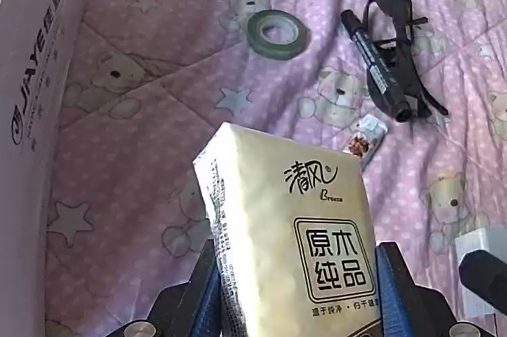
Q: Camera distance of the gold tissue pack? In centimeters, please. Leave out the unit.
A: 10.1
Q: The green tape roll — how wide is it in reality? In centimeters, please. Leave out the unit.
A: 5.0
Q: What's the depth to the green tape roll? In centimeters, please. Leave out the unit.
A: 33.6
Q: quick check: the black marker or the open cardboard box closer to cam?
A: open cardboard box
